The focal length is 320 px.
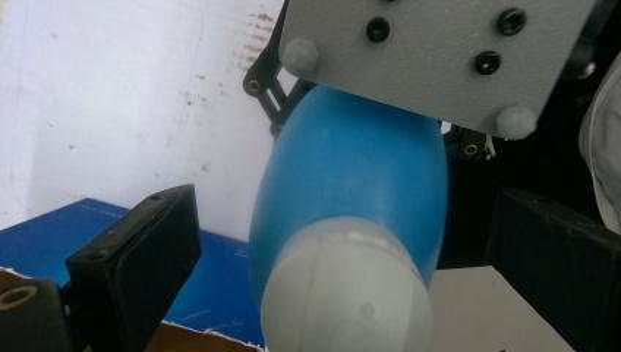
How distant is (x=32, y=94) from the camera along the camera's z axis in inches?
13.98

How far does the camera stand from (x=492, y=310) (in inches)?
46.79

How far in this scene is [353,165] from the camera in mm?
95

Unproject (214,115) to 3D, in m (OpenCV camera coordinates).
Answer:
(-0.110, -0.070, 0.363)

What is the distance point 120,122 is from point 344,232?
1.218ft

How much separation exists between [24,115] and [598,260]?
49.3 centimetres

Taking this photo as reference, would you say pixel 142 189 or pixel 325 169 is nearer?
pixel 325 169

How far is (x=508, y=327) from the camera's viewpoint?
1.207m

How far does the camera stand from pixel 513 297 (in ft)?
3.872

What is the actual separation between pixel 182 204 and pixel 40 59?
0.394 metres

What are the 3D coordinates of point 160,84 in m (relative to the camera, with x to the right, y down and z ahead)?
(-0.169, -0.103, 0.355)

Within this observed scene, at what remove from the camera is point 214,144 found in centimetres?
37.1

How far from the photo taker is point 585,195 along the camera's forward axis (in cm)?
43.8

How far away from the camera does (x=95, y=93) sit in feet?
1.166

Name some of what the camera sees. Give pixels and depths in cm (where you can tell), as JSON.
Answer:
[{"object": "pale rounded cap", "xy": [344, 292]}, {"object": "bottle", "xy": [352, 191], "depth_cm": 9.2}]

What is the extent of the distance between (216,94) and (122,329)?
327 mm

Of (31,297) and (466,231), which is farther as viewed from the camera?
(466,231)

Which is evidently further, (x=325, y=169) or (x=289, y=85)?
(x=289, y=85)
